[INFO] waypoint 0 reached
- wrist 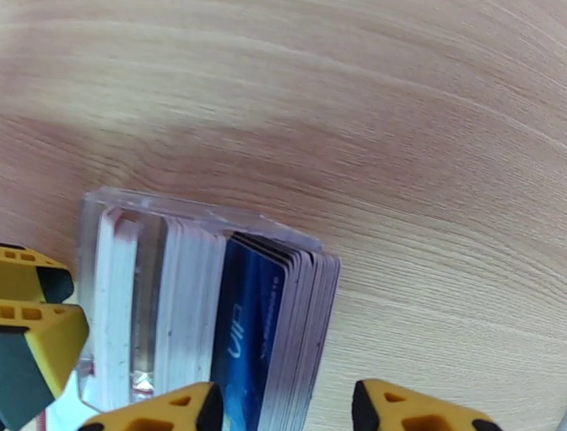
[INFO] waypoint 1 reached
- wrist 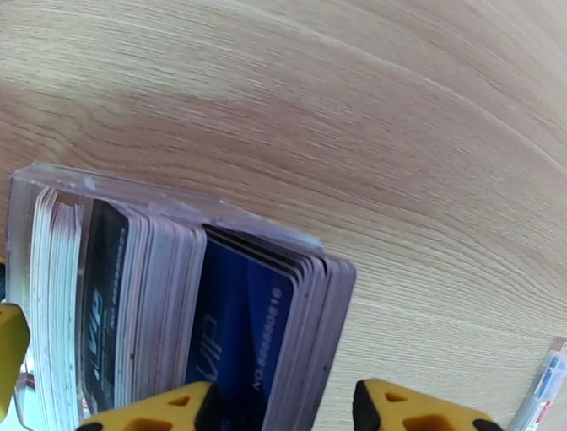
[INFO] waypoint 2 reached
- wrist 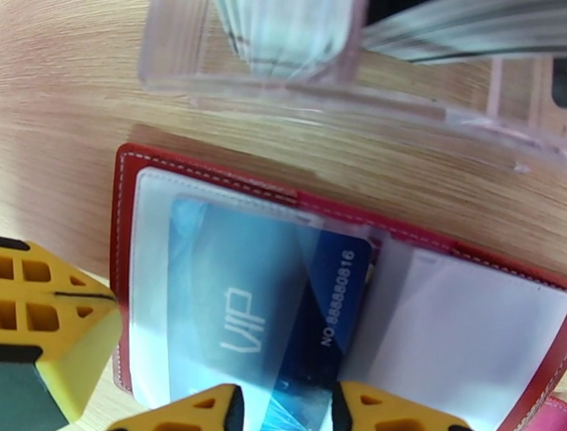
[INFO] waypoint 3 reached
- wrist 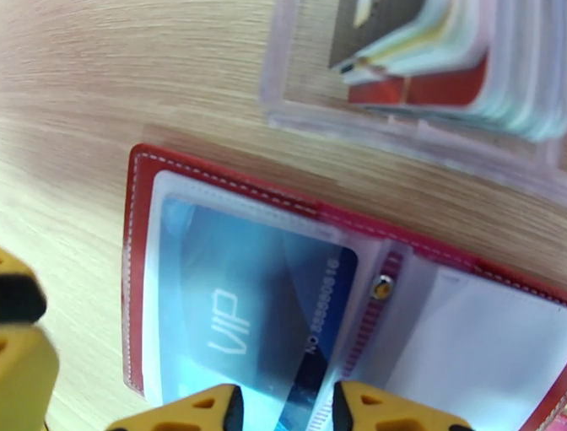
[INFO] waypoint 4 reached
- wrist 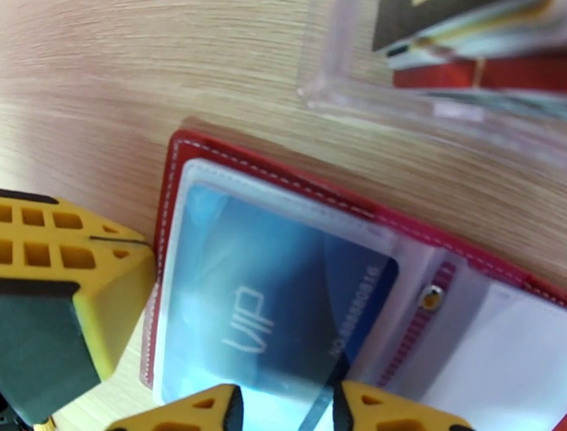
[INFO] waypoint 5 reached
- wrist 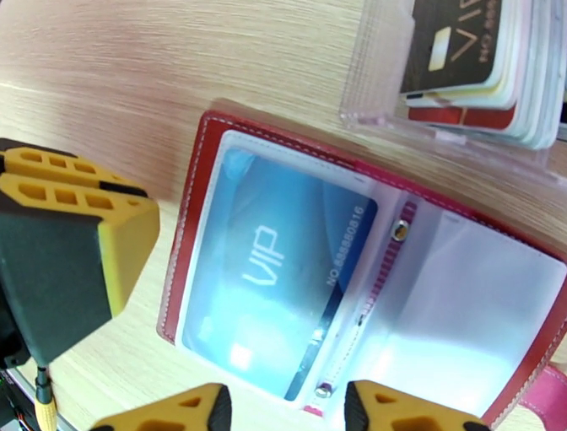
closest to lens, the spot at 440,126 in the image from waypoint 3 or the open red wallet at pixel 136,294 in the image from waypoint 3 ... The spot at 440,126 in the image from waypoint 3.
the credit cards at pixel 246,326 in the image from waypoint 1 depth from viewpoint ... 3 inches.
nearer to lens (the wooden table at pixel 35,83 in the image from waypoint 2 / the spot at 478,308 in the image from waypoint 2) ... The spot at 478,308 in the image from waypoint 2.
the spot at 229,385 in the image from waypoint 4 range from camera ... 3 inches.
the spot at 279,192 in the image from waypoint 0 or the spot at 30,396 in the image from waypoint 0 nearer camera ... The spot at 30,396 in the image from waypoint 0.
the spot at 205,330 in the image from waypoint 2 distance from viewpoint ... 4 inches.
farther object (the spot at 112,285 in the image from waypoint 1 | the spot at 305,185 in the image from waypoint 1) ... The spot at 305,185 in the image from waypoint 1.
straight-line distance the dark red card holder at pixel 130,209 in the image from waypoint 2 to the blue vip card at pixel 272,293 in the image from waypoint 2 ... 2 inches.
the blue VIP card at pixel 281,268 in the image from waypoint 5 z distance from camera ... 5 inches.
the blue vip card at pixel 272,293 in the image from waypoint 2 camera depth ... 4 inches.
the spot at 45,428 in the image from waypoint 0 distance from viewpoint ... 7 inches.
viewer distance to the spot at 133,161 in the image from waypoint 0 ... 7 inches.
